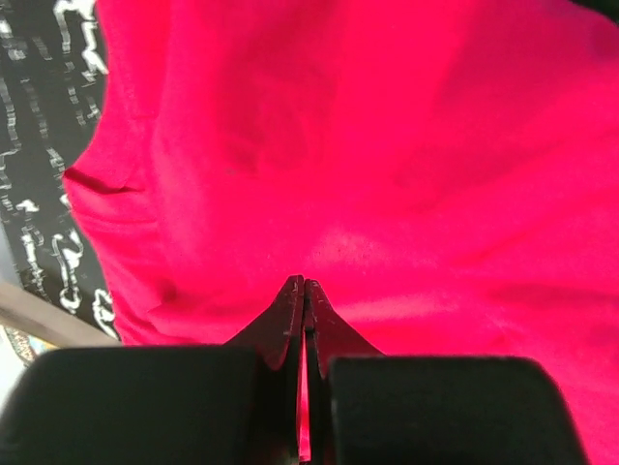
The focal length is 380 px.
Operator: Is it more than 3 inches from the camera to pixel (385, 149)?
Robot: Yes
Operator: Depth estimate for pixel (409, 336), please. (Unit: inches) Leave out the unit.
Robot: 7.5
Operator: What's the 3D distance pixel (214, 48) to pixel (195, 295) in inches? Leave out the unit.
Robot: 5.9
Operator: Please identify which of pixel (20, 169) and pixel (214, 48) is nearest the camera.
Robot: pixel (214, 48)
Operator: Which sits in front relative to the camera, pixel (333, 239) or pixel (195, 295)?
Robot: pixel (333, 239)
Operator: please estimate depth for pixel (16, 29)
(Unit: inches) Leave out the unit.
Robot: 7.4
